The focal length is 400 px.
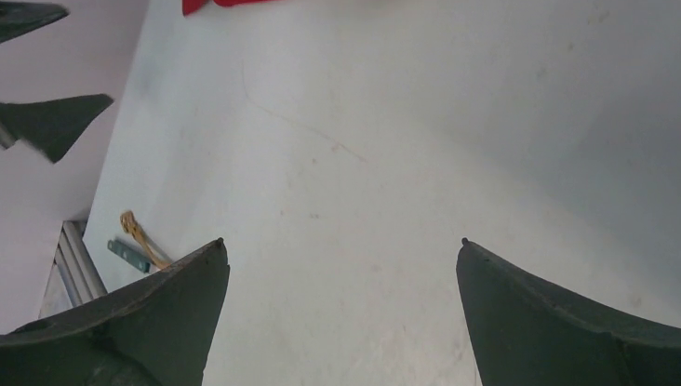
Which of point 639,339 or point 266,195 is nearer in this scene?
point 639,339

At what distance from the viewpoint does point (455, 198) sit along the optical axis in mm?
208

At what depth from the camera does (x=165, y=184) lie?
1.376 ft

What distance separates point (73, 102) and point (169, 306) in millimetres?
377

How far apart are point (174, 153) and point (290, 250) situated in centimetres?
20.1

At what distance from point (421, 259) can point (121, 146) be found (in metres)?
0.440

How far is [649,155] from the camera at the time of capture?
156 mm

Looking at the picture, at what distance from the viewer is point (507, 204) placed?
190 mm

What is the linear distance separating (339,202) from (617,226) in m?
0.151

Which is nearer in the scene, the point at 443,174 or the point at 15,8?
the point at 443,174

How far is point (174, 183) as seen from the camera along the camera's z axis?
0.406 m

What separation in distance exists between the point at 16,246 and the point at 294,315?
559 millimetres

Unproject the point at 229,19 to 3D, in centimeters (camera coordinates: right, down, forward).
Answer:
(-10.1, -15.8, 36.9)

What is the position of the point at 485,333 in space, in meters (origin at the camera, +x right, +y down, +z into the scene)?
(0.044, 0.042, 0.119)

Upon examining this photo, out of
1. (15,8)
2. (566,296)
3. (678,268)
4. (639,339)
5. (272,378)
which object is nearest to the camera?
(639,339)

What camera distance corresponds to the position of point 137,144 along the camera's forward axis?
1.558ft

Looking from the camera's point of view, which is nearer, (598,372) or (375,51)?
(598,372)

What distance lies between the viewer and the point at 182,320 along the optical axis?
10.7 cm

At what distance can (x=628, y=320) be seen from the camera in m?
0.079

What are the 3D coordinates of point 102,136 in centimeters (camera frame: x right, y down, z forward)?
(-35.5, -8.4, 60.2)

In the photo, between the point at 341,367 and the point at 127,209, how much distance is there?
0.352 metres

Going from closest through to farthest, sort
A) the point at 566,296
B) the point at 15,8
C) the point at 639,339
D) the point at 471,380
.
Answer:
the point at 639,339 < the point at 566,296 < the point at 471,380 < the point at 15,8

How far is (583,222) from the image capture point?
0.552ft
